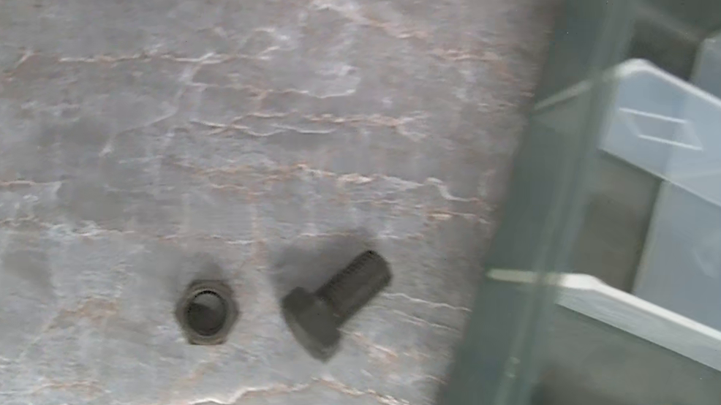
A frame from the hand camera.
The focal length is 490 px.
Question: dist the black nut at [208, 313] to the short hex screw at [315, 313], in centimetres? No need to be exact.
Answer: 4 centimetres

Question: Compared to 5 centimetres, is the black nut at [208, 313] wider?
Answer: no

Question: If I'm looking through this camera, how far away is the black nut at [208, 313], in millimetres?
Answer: 174 millimetres

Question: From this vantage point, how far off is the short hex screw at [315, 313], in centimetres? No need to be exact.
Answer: 16 centimetres

